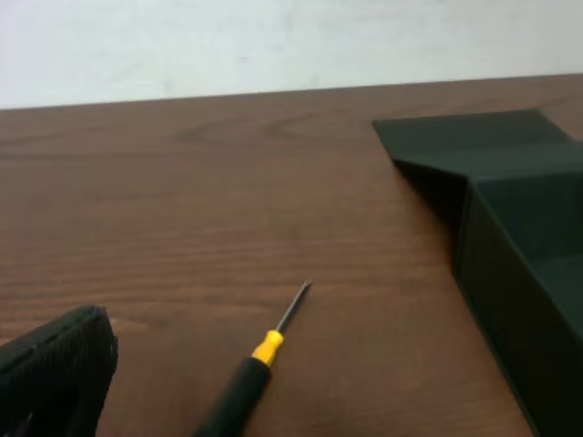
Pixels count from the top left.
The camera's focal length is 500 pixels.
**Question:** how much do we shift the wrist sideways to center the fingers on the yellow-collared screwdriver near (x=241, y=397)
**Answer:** 5.9 centimeters to the left

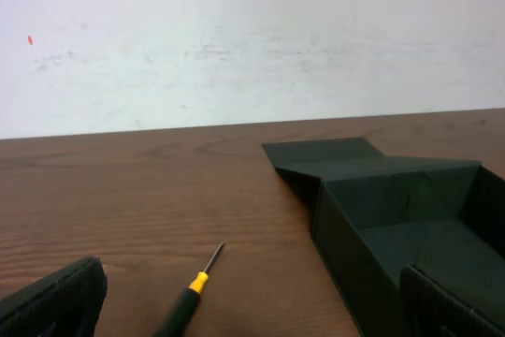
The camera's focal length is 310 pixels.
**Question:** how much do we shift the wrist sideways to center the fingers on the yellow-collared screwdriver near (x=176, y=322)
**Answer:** 6.2 centimeters to the left

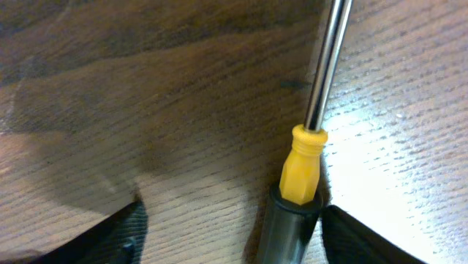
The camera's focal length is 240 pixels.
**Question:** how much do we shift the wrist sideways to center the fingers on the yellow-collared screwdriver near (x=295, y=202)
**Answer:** 2.0 centimeters to the right

